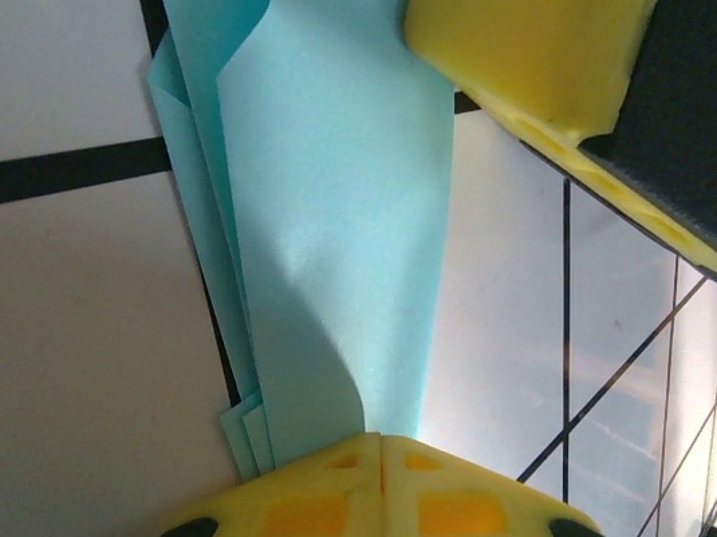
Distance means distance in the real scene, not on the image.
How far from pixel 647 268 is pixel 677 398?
0.098 meters

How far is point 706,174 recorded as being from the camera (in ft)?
0.197

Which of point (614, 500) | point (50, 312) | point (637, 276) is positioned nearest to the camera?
point (50, 312)

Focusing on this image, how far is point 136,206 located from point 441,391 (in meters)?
0.072

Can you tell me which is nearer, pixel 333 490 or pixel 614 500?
pixel 333 490

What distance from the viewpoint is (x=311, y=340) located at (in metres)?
0.081

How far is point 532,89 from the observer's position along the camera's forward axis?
6.6 centimetres

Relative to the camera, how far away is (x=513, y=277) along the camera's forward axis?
12.4 centimetres

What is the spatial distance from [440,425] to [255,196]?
6.7 centimetres

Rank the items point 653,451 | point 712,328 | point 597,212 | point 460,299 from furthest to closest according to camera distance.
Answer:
point 712,328
point 653,451
point 597,212
point 460,299

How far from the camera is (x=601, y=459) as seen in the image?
185 mm

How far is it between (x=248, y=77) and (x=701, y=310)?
26.7cm

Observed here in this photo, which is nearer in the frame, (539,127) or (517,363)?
(539,127)

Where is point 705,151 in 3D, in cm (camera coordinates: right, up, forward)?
(4.0, 1.3, 6.0)

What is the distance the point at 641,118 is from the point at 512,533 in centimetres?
5.1

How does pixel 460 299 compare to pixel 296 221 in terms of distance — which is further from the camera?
pixel 460 299

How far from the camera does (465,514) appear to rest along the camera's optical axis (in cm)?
7.2

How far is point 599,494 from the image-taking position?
19.0 cm

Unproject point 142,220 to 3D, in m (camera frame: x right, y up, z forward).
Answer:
(-0.025, 0.006, 0.062)

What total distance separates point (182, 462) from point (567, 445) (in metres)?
0.130

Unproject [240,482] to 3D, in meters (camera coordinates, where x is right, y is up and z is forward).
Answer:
(-0.017, -0.031, 0.077)

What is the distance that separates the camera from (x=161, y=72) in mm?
61

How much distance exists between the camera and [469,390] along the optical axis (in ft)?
0.384
